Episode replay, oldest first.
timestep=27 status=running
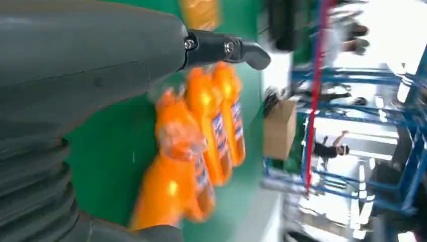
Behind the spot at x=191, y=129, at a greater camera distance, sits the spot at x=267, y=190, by 157.6 centimetres.
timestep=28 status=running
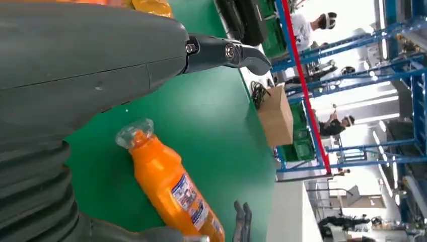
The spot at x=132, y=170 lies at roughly 37.1 centimetres from the camera.
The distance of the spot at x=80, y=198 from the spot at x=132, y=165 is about 9.5 centimetres.
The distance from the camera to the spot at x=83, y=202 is 29.0 centimetres.
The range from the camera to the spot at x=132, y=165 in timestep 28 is 37.1 centimetres.
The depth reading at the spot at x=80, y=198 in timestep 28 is 28.9 centimetres.
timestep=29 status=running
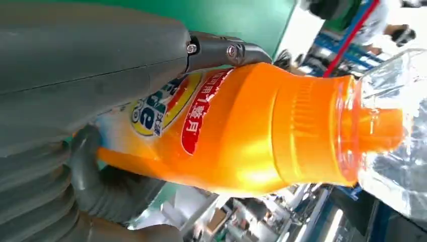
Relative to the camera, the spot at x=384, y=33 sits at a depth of 199.3 centimetres.
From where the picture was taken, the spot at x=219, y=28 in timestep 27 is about 55.9 centimetres away.
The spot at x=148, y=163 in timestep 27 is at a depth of 39.6 centimetres.
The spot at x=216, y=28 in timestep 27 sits 54.3 centimetres from the camera.
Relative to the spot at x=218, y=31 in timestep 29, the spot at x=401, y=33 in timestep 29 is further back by 144.2 centimetres.
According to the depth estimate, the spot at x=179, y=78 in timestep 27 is 43.8 centimetres from the camera.
